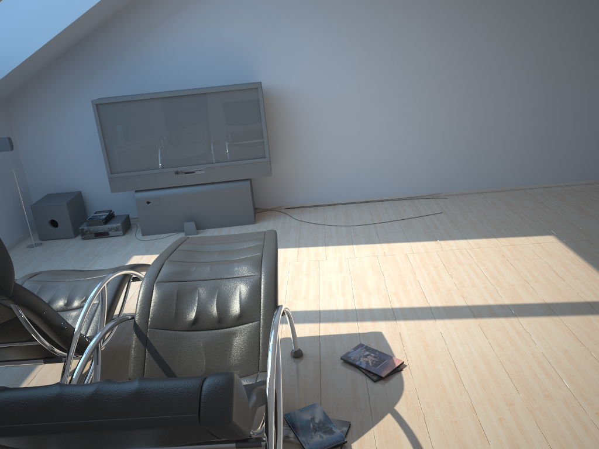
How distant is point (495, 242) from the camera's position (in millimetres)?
4477

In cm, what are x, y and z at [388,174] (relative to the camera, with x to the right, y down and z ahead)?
(100, -56, 583)

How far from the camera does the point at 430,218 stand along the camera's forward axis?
5.22 meters

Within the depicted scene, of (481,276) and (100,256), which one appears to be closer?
(481,276)

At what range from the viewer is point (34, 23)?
15.7 ft

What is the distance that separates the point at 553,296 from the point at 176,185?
368cm

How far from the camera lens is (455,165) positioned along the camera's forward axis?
5.78 meters

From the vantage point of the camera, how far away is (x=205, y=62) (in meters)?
5.50

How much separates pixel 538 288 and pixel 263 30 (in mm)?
3648

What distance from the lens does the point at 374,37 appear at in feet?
17.6

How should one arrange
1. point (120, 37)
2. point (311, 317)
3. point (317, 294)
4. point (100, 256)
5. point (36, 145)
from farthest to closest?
point (36, 145) → point (120, 37) → point (100, 256) → point (317, 294) → point (311, 317)

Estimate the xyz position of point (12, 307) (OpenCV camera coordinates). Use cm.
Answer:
(-116, 34, 210)

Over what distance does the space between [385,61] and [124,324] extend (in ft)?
12.1

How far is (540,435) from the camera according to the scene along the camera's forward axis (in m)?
2.33

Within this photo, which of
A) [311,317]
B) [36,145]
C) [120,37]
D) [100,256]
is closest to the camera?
[311,317]

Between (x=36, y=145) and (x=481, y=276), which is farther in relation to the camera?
(x=36, y=145)

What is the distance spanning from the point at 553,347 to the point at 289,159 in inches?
140

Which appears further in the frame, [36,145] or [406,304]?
[36,145]

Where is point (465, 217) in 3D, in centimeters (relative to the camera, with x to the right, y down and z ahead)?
(165, -7, 514)

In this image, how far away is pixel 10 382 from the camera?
314cm

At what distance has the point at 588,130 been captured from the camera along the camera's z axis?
561 centimetres

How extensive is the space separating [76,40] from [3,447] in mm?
4874

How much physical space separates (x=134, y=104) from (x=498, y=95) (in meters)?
3.78
